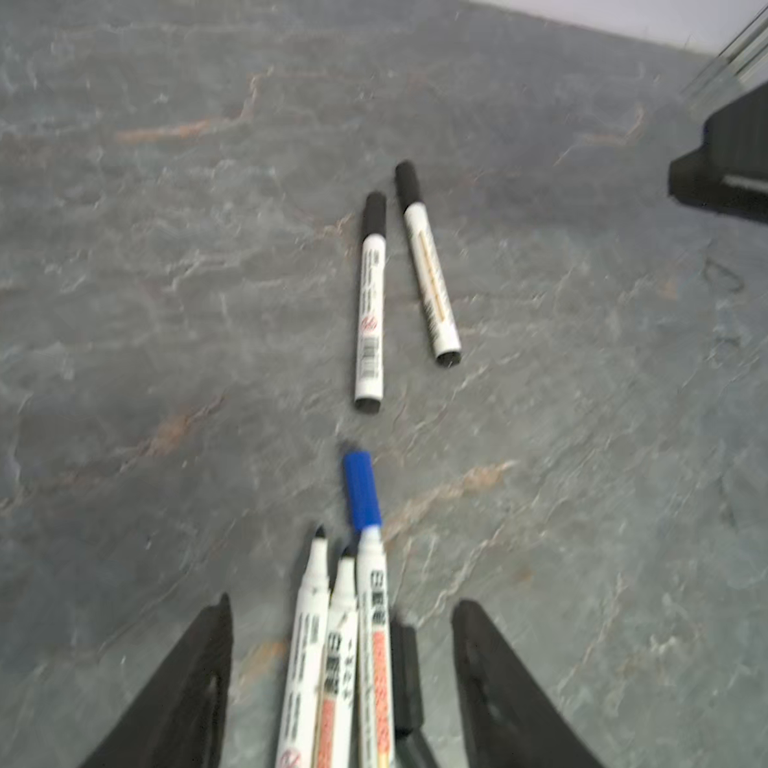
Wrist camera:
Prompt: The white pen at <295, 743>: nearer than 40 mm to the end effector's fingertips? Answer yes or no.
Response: no

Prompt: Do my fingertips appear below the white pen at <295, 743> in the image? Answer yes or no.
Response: no

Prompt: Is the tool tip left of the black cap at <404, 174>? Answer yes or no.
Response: yes

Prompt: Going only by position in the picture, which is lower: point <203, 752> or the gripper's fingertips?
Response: point <203, 752>

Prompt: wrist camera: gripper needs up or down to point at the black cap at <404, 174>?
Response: up

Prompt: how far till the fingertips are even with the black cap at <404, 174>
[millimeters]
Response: 258 mm

